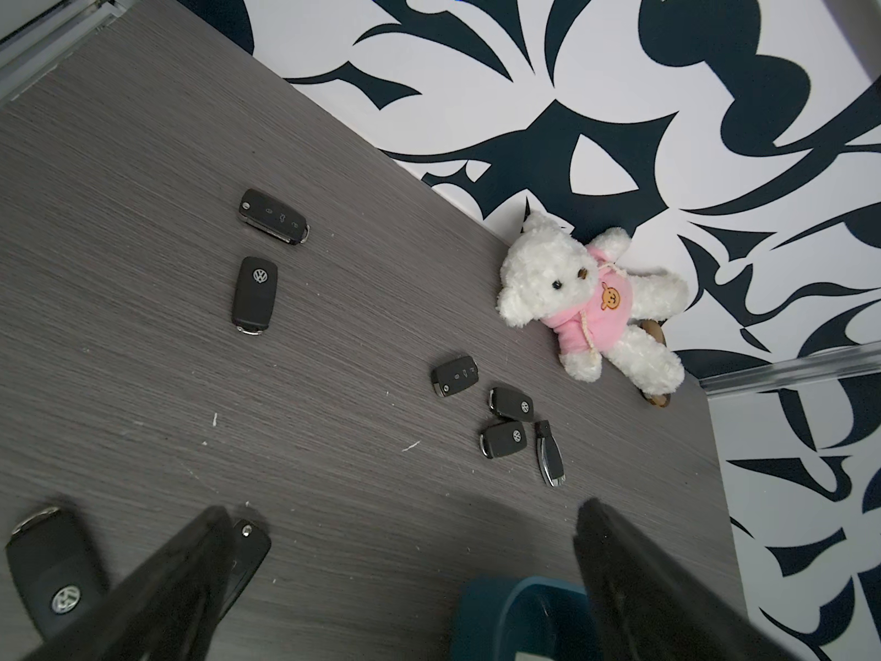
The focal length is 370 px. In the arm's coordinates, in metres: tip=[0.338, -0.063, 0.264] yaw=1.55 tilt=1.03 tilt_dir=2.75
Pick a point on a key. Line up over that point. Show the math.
Key: at (249, 543)
Spot straight below the gripper: (233, 519)
Offset right in the image ≈ 0.011 m
Offset up in the image ≈ -0.015 m
Image right, in the arm's axes = (cos(yaw), sin(yaw)) = (cos(1.55), sin(1.55)) = (0.021, 1.000)
Image up, in the arm's axes = (-sin(yaw), cos(yaw)) = (-1.000, 0.021)
Move = offset right · image right + offset up · image up = 0.011 · (0.021, 1.000) + (-0.015) · (-1.000, 0.021) = (0.015, 0.011) m
Goal = tip + move = (0.338, -0.063) + (0.015, 0.011) = (0.353, -0.052) m
Length of the move = √(0.015² + 0.011²) = 0.019 m
Lined up to begin with (within 0.02 m)? 0.019 < 0.02, so yes
